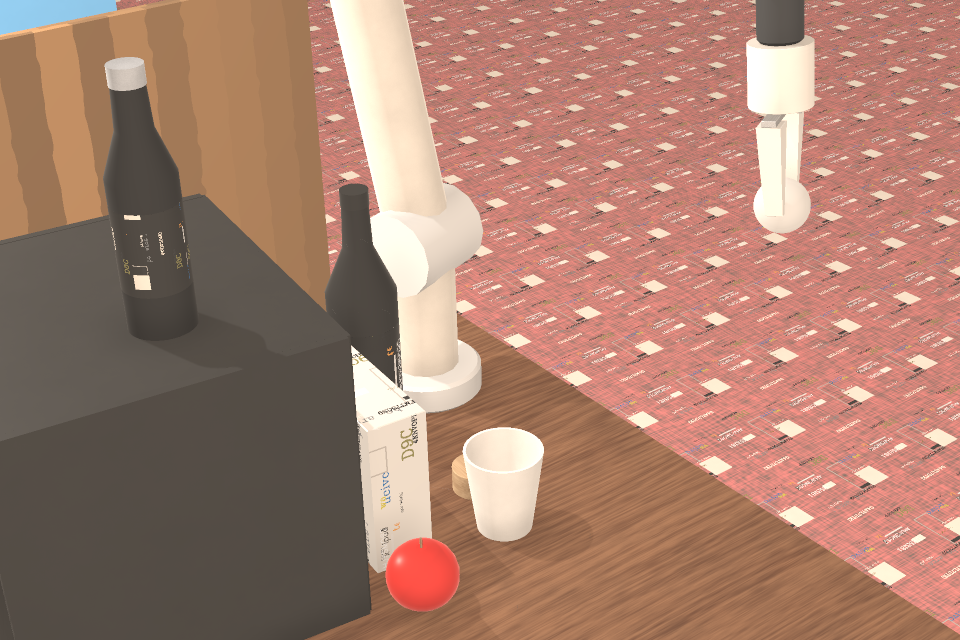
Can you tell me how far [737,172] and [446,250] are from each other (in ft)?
7.806

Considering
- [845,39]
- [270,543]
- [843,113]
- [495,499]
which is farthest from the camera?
[845,39]

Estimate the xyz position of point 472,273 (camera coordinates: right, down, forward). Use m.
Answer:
(-0.017, -0.108, 3.321)

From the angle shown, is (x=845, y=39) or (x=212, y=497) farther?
(x=845, y=39)

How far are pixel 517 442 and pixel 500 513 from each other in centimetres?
7.8

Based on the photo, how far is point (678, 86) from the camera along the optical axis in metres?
4.384

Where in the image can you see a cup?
(503, 491)

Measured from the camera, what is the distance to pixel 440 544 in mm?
1327

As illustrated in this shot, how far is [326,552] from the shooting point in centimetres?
127.4

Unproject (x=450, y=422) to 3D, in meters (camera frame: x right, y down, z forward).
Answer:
(-0.033, 0.116, 1.614)

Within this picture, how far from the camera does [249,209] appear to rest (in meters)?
1.999

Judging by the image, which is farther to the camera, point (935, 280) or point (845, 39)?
point (845, 39)

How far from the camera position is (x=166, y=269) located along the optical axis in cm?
116.6

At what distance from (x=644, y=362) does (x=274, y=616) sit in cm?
176.6

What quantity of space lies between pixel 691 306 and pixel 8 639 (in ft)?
7.212

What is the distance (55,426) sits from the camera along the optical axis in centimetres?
108.4

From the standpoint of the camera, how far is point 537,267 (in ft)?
10.957

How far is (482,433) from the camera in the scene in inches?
56.33
